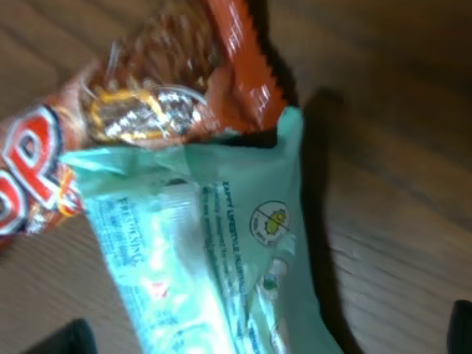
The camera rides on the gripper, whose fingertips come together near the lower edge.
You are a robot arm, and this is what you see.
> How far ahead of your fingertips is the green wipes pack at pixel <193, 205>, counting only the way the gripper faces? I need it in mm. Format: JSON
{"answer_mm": 30}
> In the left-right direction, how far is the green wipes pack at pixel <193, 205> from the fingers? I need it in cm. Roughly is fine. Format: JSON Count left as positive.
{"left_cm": 2}
